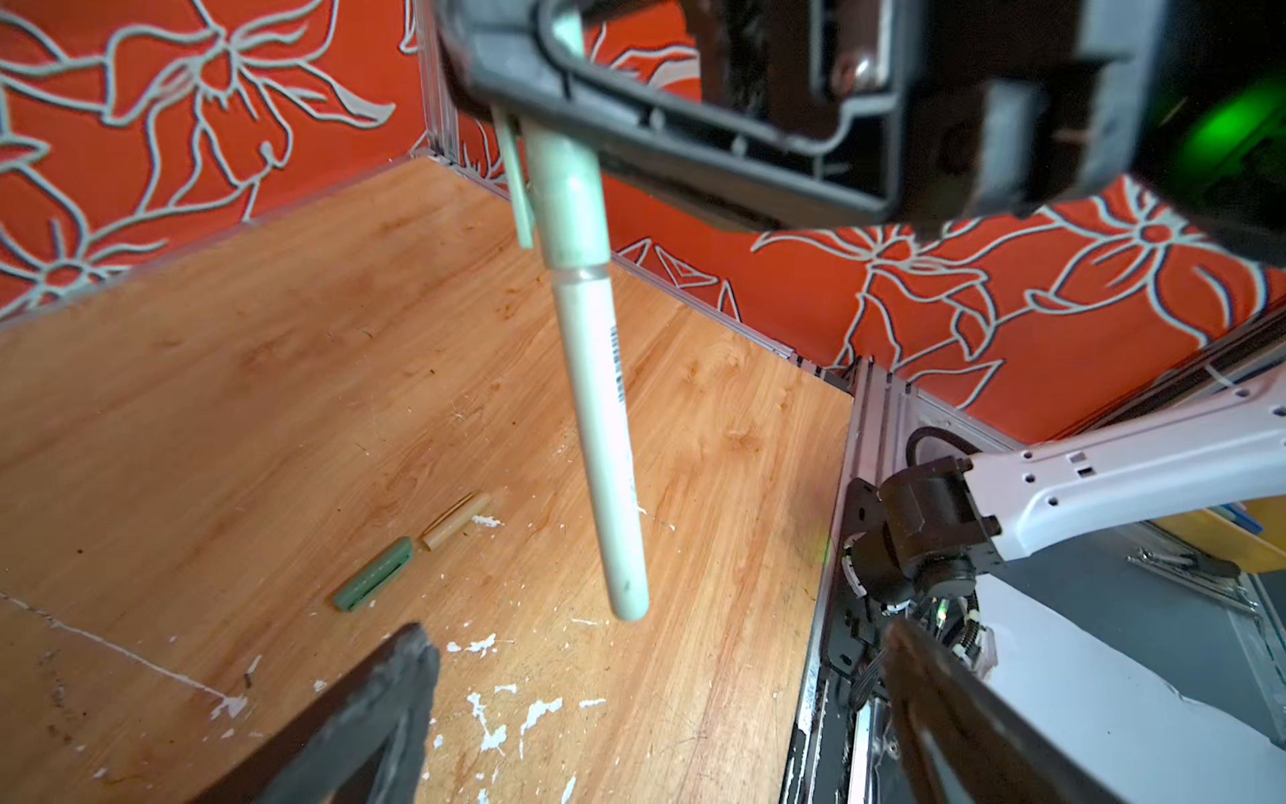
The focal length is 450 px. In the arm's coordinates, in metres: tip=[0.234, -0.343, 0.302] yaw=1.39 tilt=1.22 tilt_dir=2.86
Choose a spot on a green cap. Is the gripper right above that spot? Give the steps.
Green cap: pixel (375, 575)
Spot straight below the gripper: (546, 766)
Offset right in the picture ~ -0.141 m
Offset up in the picture ~ 0.101 m
Picture right, in the arm's axes = (cos(yaw), sin(yaw)) = (cos(1.39), sin(1.39)) = (0.180, 0.984)
Picture up, in the arm's axes = (-sin(yaw), cos(yaw)) = (-0.984, 0.180)
Move = offset right * picture right + offset up * picture up = -0.141 * (0.180, 0.984) + 0.101 * (-0.984, 0.180) = (-0.125, -0.121) m
Target = tip + move = (0.234, -0.343) + (-0.125, -0.121) = (0.109, -0.464) m
Length of the move = sqrt((-0.125)**2 + (-0.121)**2) = 0.174 m
Lined up (within 0.02 m)? 0.174 >= 0.02, so no
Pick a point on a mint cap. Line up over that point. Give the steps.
Mint cap: pixel (565, 203)
Spot straight below the gripper: (546, 766)
Offset right in the picture ~ -0.031 m (measured parallel to the ground, though from here the point appears right of the landing spot)
Offset up in the picture ~ 0.054 m
Picture right, in the arm's axes = (cos(yaw), sin(yaw)) = (cos(1.39), sin(1.39)) = (0.180, 0.984)
Picture up, in the arm's axes = (-sin(yaw), cos(yaw)) = (-0.984, 0.180)
Move = offset right * picture right + offset up * picture up = -0.031 * (0.180, 0.984) + 0.054 * (-0.984, 0.180) = (-0.059, -0.021) m
Target = tip + move = (0.234, -0.343) + (-0.059, -0.021) = (0.175, -0.364) m
Length of the move = sqrt((-0.059)**2 + (-0.021)**2) = 0.063 m
Lined up already (within 0.02 m)? 0.063 >= 0.02, so no
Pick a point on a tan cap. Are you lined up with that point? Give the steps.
Tan cap: pixel (455, 522)
Spot straight below the gripper: (546, 766)
Offset right in the picture ~ -0.094 m
Offset up in the picture ~ 0.143 m
Picture right, in the arm's axes = (cos(yaw), sin(yaw)) = (cos(1.39), sin(1.39)) = (0.180, 0.984)
Picture up, in the arm's axes = (-sin(yaw), cos(yaw)) = (-0.984, 0.180)
Move = offset right * picture right + offset up * picture up = -0.094 * (0.180, 0.984) + 0.143 * (-0.984, 0.180) = (-0.158, -0.067) m
Target = tip + move = (0.234, -0.343) + (-0.158, -0.067) = (0.076, -0.410) m
Length of the move = sqrt((-0.158)**2 + (-0.067)**2) = 0.172 m
Lined up (within 0.02 m)? 0.172 >= 0.02, so no
